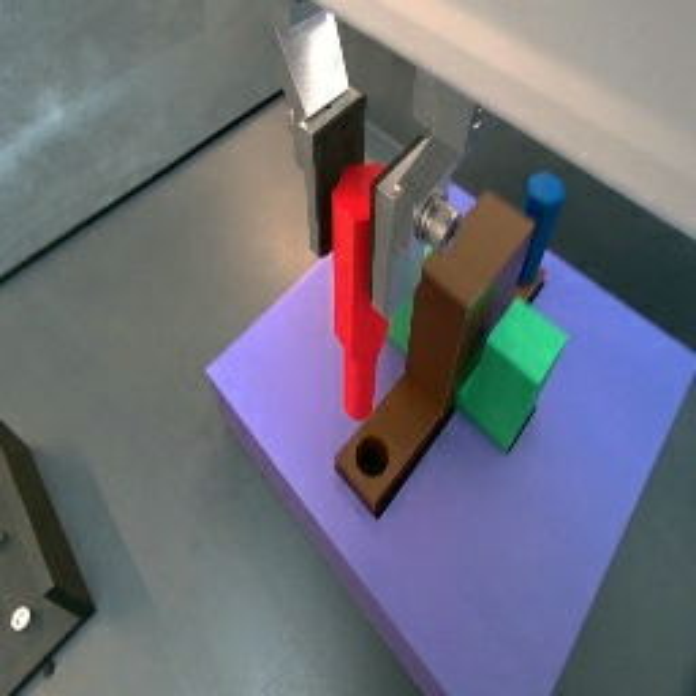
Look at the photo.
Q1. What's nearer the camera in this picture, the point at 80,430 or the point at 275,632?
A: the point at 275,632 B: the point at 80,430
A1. A

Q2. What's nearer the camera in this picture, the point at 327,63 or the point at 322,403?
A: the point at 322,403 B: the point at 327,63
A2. B

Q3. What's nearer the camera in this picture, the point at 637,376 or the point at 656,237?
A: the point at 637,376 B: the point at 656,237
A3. A

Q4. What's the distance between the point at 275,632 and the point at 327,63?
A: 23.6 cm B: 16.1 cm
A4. A

